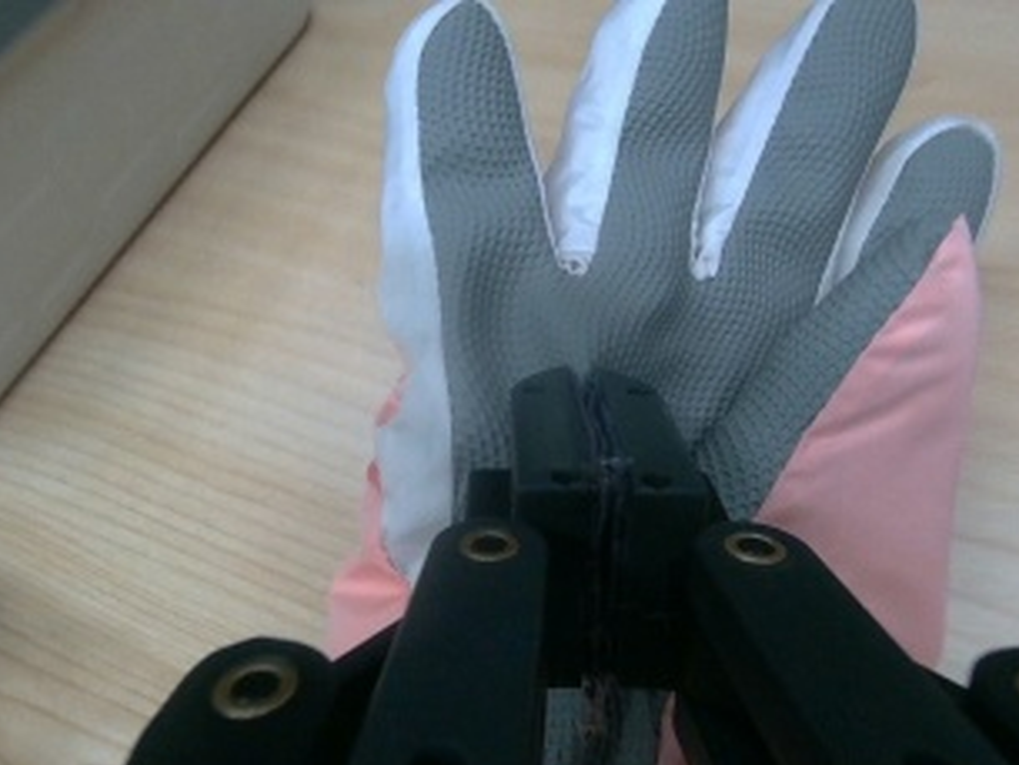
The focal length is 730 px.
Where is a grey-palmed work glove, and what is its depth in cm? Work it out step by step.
Location: (730, 265)
Opposite edges: (388, 318), (976, 332)
Apparent span = sqrt((976 - 388)^2 + (332 - 318)^2) = 588 px
True span ≈ 10.0 cm
Depth = focal length * true span / apparent span = 730 * 10.0 / 588 = 12.4 cm
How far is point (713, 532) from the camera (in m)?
0.07
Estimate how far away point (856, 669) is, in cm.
5.5
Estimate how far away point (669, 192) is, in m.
0.13
